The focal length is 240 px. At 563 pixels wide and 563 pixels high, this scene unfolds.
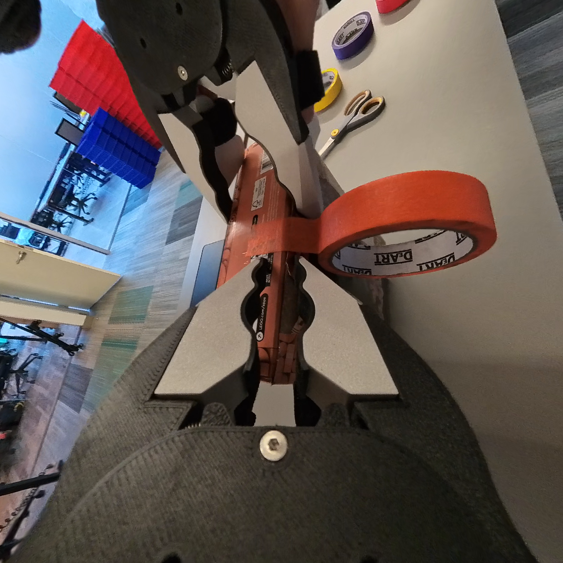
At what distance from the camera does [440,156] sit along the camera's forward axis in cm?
37.6

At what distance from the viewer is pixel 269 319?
0.14 m

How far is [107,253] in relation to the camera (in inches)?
143.78

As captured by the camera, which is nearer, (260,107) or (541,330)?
(260,107)

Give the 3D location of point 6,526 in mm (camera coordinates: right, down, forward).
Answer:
(-2471, 2199, 2123)

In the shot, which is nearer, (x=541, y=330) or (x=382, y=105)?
(x=541, y=330)

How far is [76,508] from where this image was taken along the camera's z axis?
0.04m

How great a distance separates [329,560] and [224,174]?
21.1cm

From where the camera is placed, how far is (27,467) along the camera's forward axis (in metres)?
2.97

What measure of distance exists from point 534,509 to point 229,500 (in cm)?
35.1

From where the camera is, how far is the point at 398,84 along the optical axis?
0.47 meters

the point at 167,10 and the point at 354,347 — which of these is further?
the point at 167,10

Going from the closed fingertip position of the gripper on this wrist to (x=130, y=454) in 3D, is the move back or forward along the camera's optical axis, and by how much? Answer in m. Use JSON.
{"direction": "back", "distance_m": 0.101}

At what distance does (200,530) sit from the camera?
0.130 ft

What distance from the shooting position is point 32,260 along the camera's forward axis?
2.50 meters

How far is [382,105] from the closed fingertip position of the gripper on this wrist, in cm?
49.6

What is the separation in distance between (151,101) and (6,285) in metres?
3.95

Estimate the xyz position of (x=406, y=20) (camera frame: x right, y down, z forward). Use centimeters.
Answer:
(26.8, -56.1, 50.8)

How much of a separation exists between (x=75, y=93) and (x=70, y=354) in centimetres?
340.7

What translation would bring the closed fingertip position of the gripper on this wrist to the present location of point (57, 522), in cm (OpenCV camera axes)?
(-4.0, 5.8, -11.0)

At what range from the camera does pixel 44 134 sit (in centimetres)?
323.4

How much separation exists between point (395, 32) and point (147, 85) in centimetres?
66.0

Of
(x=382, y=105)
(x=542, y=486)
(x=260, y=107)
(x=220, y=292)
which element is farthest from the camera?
(x=382, y=105)

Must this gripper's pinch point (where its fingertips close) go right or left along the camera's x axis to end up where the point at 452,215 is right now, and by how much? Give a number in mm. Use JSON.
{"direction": "right", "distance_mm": 78}

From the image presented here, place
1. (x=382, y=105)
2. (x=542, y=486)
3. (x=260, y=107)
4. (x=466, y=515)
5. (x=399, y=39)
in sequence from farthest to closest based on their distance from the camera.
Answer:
(x=399, y=39), (x=382, y=105), (x=542, y=486), (x=260, y=107), (x=466, y=515)

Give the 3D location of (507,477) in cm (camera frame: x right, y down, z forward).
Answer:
(22.7, 19.6, 23.7)

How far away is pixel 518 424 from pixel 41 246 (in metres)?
6.94
